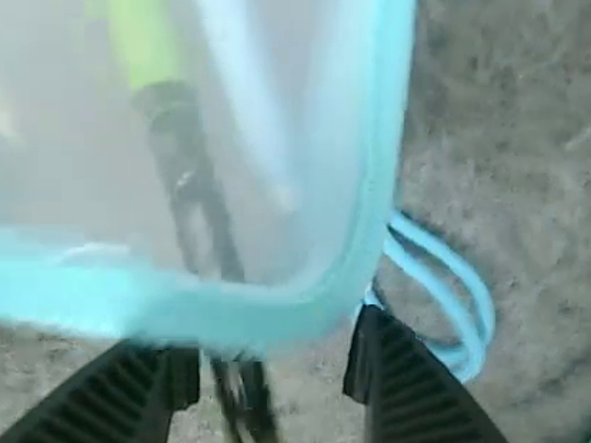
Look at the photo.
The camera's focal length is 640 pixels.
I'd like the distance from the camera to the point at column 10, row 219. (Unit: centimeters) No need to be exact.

22 cm

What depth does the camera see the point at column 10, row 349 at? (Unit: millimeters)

235 mm

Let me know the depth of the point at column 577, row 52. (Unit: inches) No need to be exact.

8 in

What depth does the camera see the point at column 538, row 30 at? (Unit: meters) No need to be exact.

0.21 m

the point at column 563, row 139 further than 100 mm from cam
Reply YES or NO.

YES

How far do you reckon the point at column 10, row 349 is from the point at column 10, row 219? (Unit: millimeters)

52 mm

